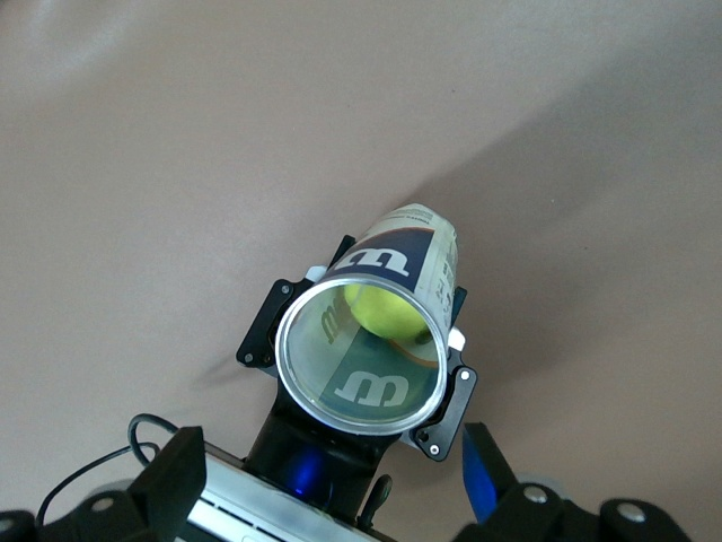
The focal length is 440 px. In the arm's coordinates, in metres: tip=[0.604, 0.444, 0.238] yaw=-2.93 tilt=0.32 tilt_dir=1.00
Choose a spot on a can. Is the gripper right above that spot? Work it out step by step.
Can: at (367, 381)
Spot straight below the gripper: (377, 331)
Gap right in the picture ≈ 0.001 m
Gap up in the picture ≈ -0.011 m
Picture right, in the arm's axes = (cos(yaw), sin(yaw)) = (cos(-2.93), sin(-2.93)) = (-0.978, -0.210)
Picture up, in the arm's axes = (-sin(yaw), cos(yaw)) = (0.210, -0.978)
Move = gap right × picture right + gap up × picture up = 0.001 × (-0.978, -0.210) + (-0.011) × (0.210, -0.978) = (-0.003, 0.011) m
New position = tip + move = (0.604, 0.444) + (-0.003, 0.011) = (0.601, 0.455) m
Distance to move = √((-0.003)² + 0.011²) = 0.011 m
Lined up (within 0.02 m)? 0.011 < 0.02, so yes
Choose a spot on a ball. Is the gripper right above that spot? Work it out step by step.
Ball: at (379, 311)
Spot straight below the gripper: (377, 331)
Gap right in the picture ≈ 0.001 m
Gap up in the picture ≈ 0.013 m
Picture right, in the arm's axes = (cos(yaw), sin(yaw)) = (cos(-2.93), sin(-2.93)) = (-0.978, -0.210)
Picture up, in the arm's axes = (-sin(yaw), cos(yaw)) = (0.210, -0.978)
Move = gap right × picture right + gap up × picture up = 0.001 × (-0.978, -0.210) + 0.013 × (0.210, -0.978) = (0.002, -0.013) m
New position = tip + move = (0.604, 0.444) + (0.002, -0.013) = (0.606, 0.431) m
Distance to move = √(0.002² + (-0.013)²) = 0.013 m
Lined up (within 0.02 m)? 0.013 < 0.02, so yes
